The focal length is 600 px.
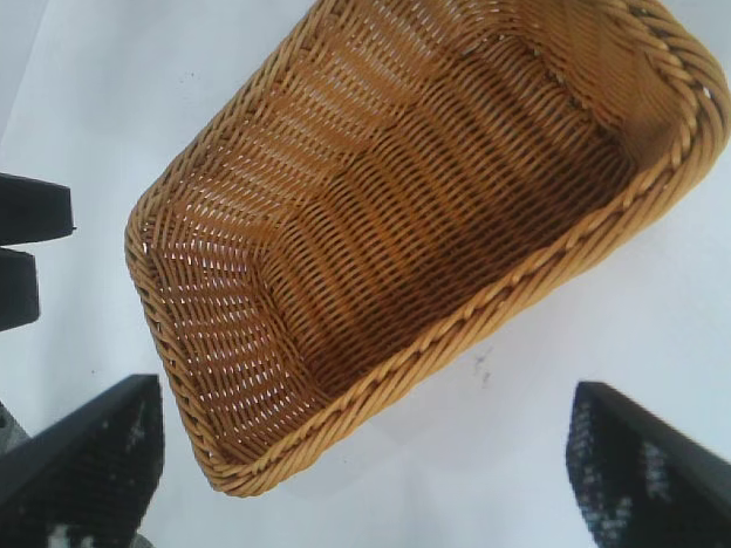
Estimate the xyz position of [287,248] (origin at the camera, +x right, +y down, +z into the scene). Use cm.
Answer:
(-5.0, -1.6, 38.8)

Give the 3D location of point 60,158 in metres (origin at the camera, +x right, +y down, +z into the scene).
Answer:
(-0.271, -0.103, 0.546)

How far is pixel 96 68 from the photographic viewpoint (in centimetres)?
52.7

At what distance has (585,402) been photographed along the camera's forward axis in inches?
4.53

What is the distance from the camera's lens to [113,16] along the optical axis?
20.52 inches

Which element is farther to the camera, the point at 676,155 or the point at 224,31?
the point at 224,31

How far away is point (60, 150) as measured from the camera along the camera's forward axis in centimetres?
54.8

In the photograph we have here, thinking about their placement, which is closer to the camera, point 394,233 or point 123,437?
point 123,437

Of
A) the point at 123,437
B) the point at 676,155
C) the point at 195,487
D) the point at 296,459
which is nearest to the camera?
the point at 123,437

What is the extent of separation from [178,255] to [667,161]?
0.257m

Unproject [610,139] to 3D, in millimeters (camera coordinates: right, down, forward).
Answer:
(117, -64, 290)

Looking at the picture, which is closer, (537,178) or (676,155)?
(676,155)

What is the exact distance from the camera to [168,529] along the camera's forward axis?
43.9 centimetres

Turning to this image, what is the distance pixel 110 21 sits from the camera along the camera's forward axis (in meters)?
0.523

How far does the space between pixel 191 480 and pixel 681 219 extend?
349mm

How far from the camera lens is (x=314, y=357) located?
1.210 ft

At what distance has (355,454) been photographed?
0.353 m

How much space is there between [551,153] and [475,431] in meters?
0.147

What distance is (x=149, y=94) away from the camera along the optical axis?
1.588ft

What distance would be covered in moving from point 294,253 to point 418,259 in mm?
88

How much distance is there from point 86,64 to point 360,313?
0.366m

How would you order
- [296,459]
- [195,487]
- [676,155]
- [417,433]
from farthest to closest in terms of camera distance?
1. [195,487]
2. [417,433]
3. [296,459]
4. [676,155]

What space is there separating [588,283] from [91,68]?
45.7 cm
